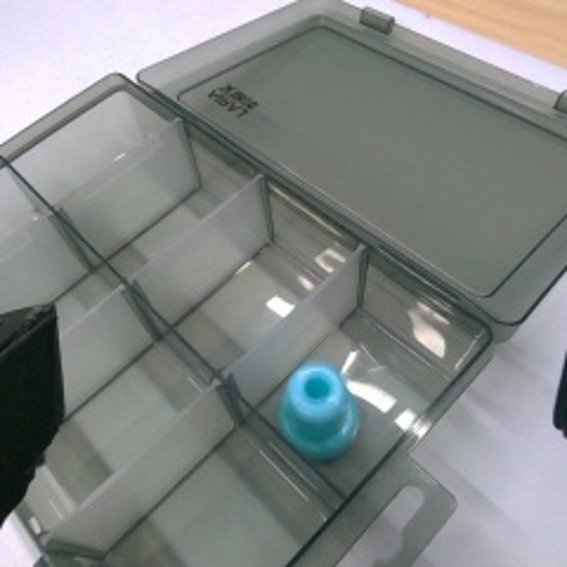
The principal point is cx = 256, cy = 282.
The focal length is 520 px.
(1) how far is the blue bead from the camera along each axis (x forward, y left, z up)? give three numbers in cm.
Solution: (14.5, -1.7, -3.6)
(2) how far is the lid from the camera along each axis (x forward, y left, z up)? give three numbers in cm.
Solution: (22.4, -9.7, 5.0)
